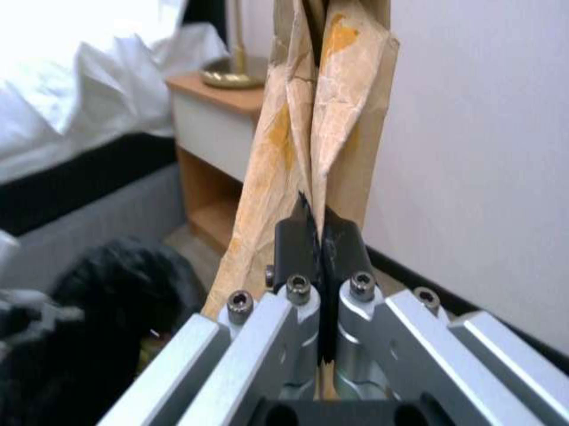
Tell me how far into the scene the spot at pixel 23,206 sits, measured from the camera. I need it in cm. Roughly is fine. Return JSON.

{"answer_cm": 74}

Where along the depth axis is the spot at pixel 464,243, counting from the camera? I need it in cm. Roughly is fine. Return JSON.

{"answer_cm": 77}

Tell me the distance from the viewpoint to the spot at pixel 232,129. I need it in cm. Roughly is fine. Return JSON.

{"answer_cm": 76}

